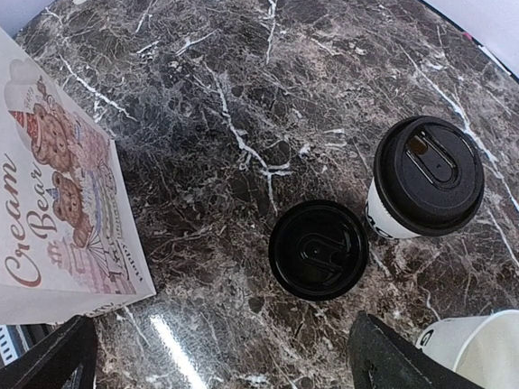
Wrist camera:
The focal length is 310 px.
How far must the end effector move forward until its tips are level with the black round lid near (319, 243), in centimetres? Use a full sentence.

The fingertips would come level with the black round lid near (319, 243) after a forward move of 15.8 cm.

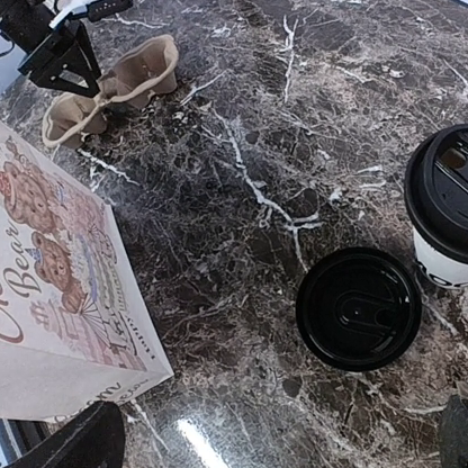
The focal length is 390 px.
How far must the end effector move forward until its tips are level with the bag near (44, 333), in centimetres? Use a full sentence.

The fingertips would come level with the bag near (44, 333) after a forward move of 7.9 cm.

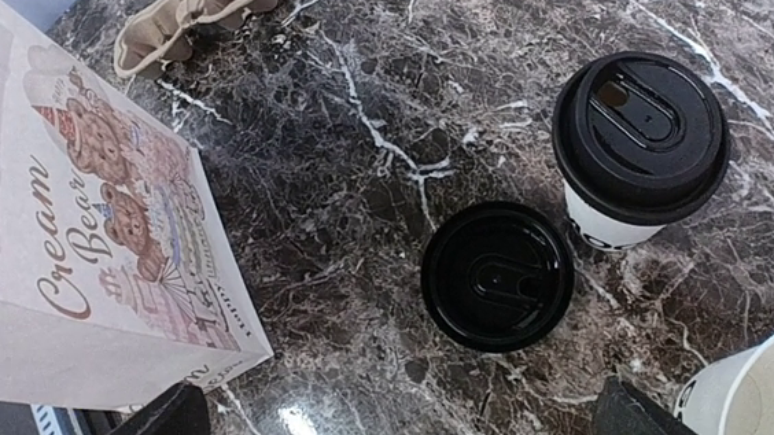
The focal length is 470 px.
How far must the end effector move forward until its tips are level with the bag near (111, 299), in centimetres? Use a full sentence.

The fingertips would come level with the bag near (111, 299) after a forward move of 8.2 cm.

